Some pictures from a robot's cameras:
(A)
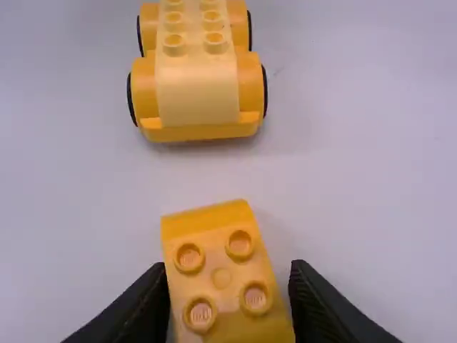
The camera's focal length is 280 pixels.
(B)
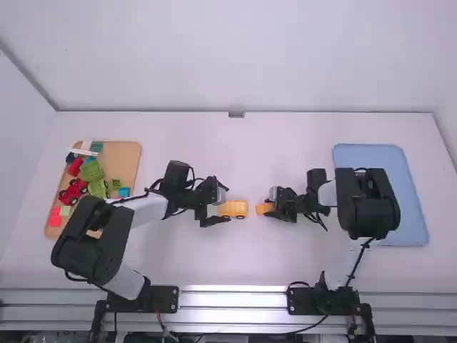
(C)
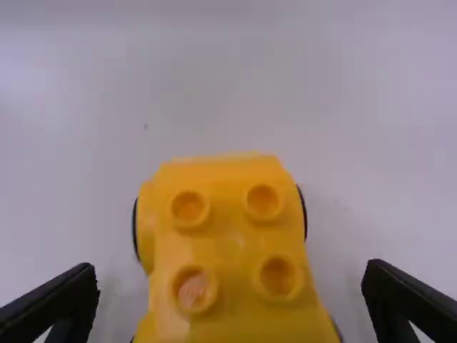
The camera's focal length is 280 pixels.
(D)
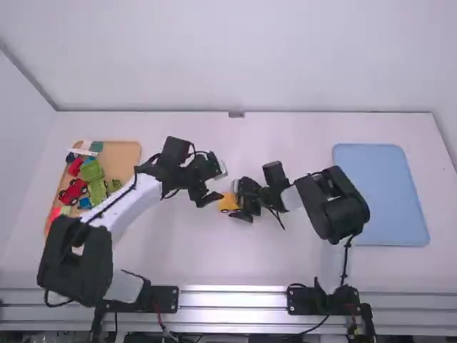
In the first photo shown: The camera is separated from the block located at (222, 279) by 8.5 cm.
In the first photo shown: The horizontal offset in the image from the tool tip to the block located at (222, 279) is 0.3 cm to the left.
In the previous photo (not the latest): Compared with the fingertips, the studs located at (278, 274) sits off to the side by 1.0 cm to the right.
